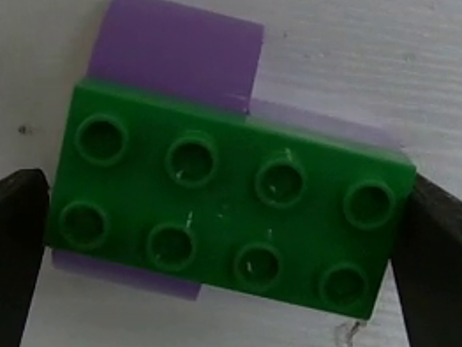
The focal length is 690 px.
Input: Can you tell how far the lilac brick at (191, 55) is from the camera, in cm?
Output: About 13.0 centimeters.
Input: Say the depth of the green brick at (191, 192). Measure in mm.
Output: The green brick at (191, 192) sits about 122 millimeters away.
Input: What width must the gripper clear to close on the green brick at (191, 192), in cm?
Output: I'd say 3.1 centimeters.
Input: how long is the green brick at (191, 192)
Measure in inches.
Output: Maybe 2.4 inches.
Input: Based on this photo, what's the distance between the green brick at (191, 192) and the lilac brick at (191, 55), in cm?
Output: About 2.6 centimeters, straight-line.
